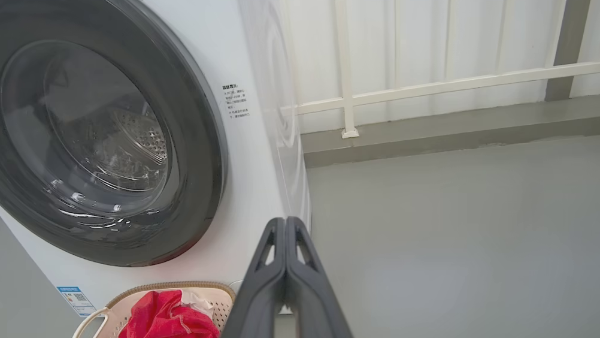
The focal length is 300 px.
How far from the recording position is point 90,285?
61.4 cm

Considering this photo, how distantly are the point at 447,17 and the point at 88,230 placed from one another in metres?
1.399

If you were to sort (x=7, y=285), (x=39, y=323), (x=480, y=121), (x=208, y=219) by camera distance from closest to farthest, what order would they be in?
1. (x=208, y=219)
2. (x=39, y=323)
3. (x=7, y=285)
4. (x=480, y=121)

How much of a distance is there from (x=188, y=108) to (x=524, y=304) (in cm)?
72.7

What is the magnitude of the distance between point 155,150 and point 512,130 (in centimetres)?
129.4

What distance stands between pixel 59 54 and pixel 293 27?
37.82 inches

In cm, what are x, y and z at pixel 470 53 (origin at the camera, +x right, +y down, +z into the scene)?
(68.8, -46.5, 130.4)

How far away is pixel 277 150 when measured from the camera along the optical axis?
0.491 metres

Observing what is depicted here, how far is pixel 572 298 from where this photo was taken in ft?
1.934

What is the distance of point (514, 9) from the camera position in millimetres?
1249

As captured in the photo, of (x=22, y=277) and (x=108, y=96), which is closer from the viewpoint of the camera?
(x=108, y=96)

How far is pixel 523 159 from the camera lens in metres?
1.118

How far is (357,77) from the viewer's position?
134.4cm

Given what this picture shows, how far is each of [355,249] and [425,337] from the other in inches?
11.65

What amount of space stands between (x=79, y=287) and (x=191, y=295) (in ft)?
0.986

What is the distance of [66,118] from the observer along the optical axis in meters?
0.503

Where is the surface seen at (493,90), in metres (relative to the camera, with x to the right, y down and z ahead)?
(0.842, -0.340, 1.393)

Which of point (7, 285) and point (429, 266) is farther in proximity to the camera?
point (7, 285)

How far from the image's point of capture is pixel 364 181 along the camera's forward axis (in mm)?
1153

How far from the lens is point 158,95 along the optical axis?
15.58 inches

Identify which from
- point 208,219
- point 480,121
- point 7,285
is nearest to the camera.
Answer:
point 208,219

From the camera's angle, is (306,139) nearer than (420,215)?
No

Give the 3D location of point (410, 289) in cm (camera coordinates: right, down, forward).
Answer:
(25.1, 27.6, 66.6)
